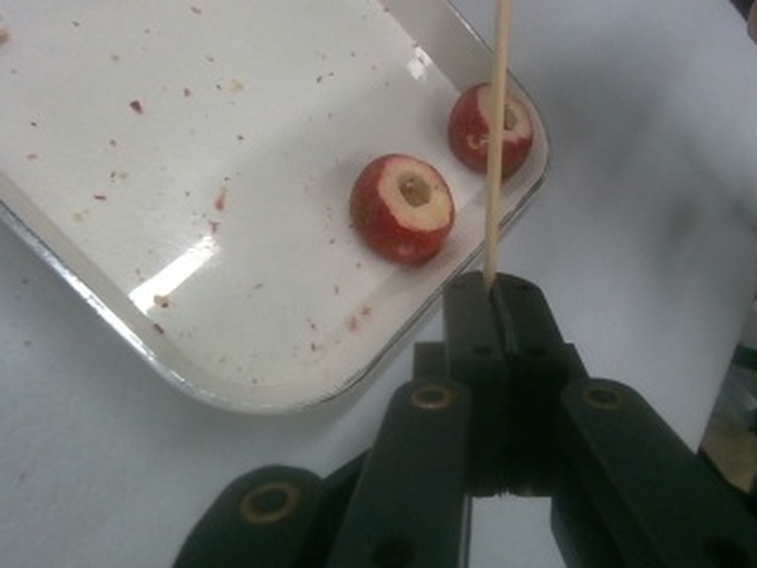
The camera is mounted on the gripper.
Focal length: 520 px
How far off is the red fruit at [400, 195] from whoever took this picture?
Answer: 13.8 centimeters.
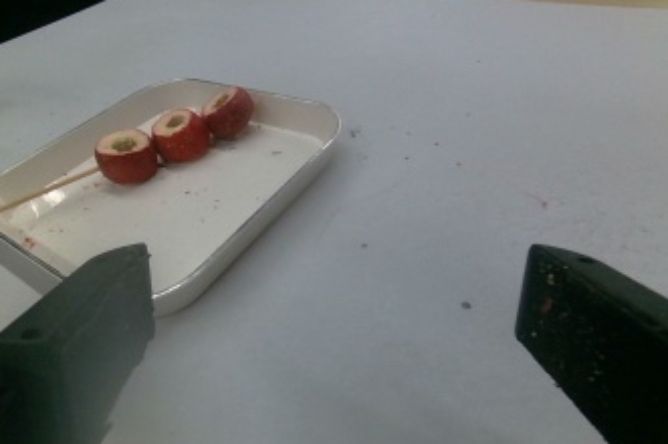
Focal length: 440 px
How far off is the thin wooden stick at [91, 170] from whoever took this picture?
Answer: 24.7 centimeters.
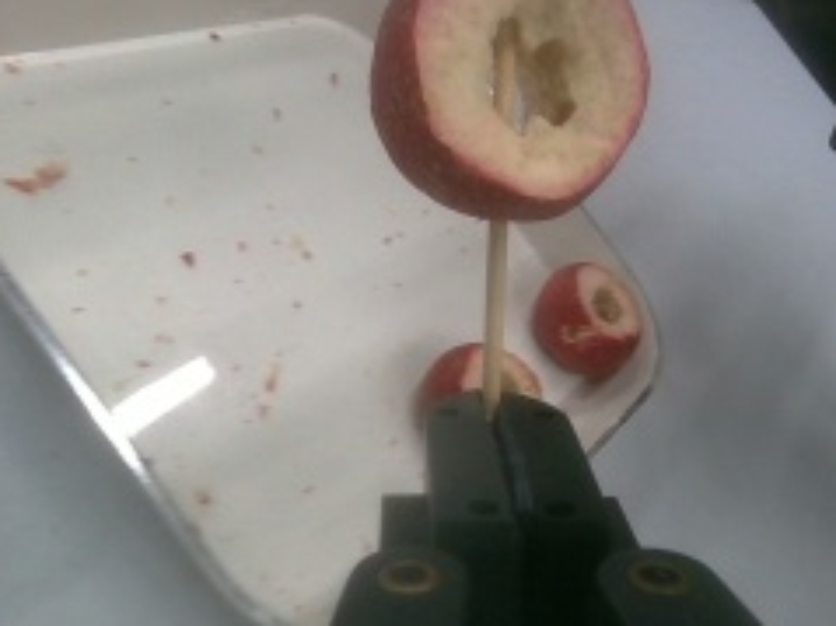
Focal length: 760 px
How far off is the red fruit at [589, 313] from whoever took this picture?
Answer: 19.5 centimeters.
